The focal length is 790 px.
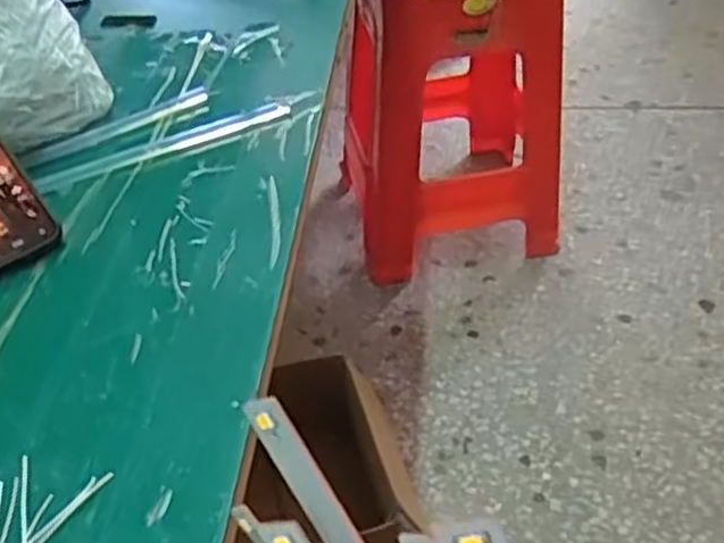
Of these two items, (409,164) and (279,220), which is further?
(409,164)

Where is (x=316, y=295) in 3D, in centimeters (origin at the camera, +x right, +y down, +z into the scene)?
(-8.7, 4.8, 150.4)

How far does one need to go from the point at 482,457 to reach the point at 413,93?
1.961ft

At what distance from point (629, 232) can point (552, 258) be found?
171 mm

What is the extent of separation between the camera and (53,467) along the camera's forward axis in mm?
321

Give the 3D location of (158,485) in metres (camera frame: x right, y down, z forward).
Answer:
(-0.084, 0.088, 0.315)

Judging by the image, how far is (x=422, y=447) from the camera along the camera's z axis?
1228mm

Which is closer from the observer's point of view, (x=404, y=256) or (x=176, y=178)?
(x=176, y=178)

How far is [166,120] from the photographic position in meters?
0.520

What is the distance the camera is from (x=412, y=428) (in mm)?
1255

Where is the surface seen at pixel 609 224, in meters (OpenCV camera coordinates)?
(0.488, -0.090, 1.601)

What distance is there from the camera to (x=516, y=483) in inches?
45.85

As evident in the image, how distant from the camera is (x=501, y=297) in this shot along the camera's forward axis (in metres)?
1.460

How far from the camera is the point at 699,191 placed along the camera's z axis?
1.637 m

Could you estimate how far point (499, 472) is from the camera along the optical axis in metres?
1.183

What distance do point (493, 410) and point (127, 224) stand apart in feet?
3.056

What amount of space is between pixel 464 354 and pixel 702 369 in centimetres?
38.6

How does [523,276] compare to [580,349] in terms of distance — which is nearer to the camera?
[580,349]

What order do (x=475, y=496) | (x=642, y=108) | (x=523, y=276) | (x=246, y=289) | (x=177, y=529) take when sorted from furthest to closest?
(x=642, y=108) > (x=523, y=276) > (x=475, y=496) > (x=246, y=289) > (x=177, y=529)

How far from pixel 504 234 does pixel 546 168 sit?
140 mm

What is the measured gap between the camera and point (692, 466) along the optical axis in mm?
1182

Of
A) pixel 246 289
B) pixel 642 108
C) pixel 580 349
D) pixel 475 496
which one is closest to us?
pixel 246 289

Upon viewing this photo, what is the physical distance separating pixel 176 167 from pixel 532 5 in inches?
36.31
